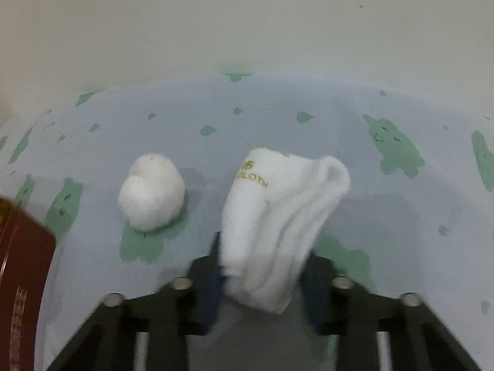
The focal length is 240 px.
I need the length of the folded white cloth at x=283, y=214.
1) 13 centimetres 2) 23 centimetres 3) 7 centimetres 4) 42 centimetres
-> 3
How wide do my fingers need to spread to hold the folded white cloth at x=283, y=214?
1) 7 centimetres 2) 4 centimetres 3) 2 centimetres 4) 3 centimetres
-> 2
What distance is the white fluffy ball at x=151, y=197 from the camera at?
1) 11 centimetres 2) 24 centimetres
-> 1
